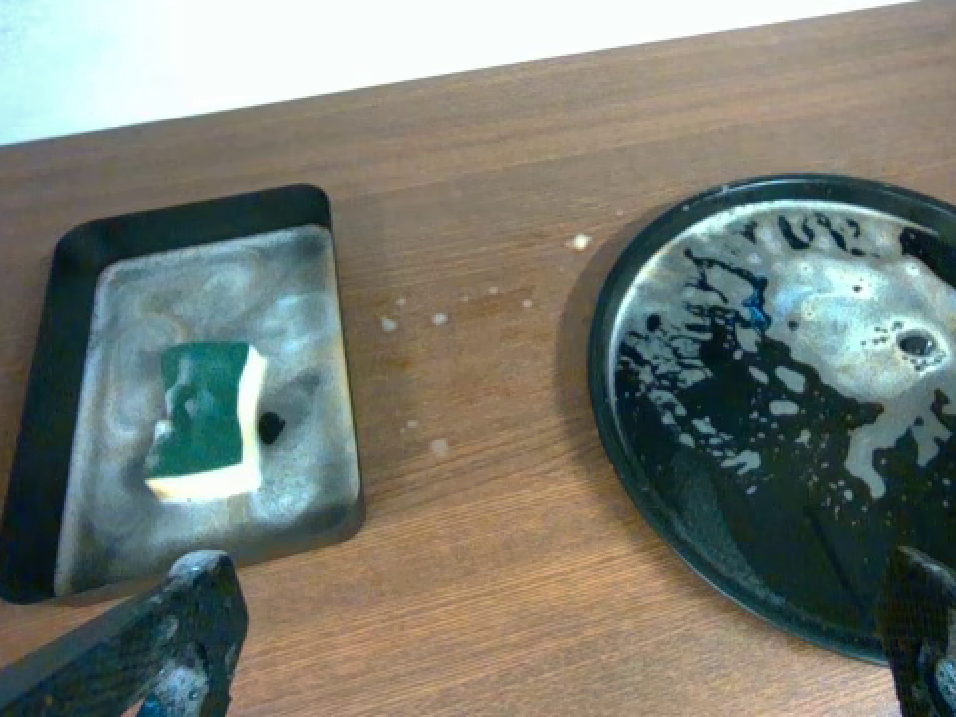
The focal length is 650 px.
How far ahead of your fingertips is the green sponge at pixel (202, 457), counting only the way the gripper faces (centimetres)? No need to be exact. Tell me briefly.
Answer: Something like 23 centimetres.
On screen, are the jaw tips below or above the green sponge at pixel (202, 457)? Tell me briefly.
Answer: The jaw tips appear below the green sponge at pixel (202, 457) in the photo.
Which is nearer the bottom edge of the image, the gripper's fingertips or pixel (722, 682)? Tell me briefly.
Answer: Pixel (722, 682) is closer to the bottom edge than the gripper's fingertips.
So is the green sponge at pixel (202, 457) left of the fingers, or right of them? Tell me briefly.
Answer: Going by the photo, left.
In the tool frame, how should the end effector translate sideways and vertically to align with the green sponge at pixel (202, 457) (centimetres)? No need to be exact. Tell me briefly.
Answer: It's 21 centimetres to the left and 14 centimetres down.
